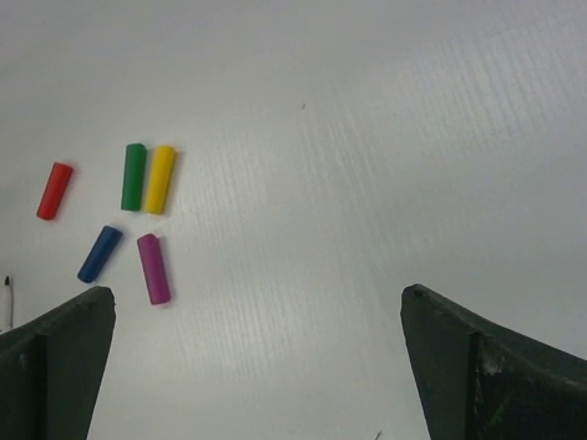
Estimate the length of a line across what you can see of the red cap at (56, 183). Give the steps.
True span ≈ 4.1 cm
Opposite edges: (43, 219), (64, 164)
Span in the image = √((64 - 43)² + (219 - 164)²) = 59 px
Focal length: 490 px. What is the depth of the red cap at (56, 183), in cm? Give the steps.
Depth = focal length · true span / span in the image = 490 · 4.1 / 59 = 34.1 cm
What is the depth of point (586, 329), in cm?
20.1
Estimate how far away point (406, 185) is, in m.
0.237
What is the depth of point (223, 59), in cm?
28.8
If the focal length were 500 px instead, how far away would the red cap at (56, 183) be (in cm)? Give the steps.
Depth = focal length · true span / span in the image = 500 · 4.1 / 59 = 34.7 cm
